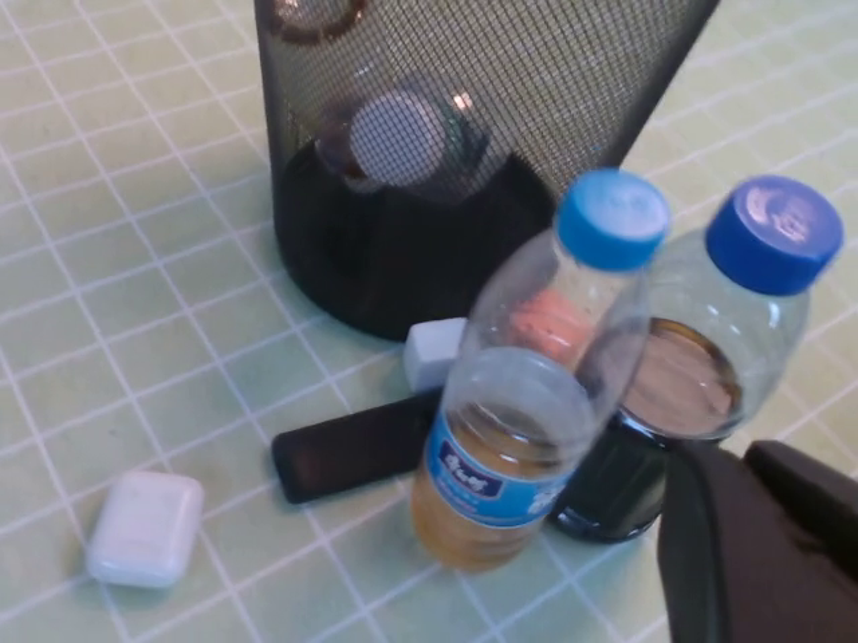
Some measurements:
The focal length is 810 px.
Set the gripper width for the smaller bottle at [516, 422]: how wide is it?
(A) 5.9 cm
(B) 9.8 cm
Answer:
(A)
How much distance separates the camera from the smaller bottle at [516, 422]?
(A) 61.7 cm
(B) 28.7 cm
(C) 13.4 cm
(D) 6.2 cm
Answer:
(B)
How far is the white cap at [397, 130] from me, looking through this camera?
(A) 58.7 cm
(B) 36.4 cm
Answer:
(B)
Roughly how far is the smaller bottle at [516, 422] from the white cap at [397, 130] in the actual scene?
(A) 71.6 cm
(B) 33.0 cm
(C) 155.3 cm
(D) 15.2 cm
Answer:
(D)
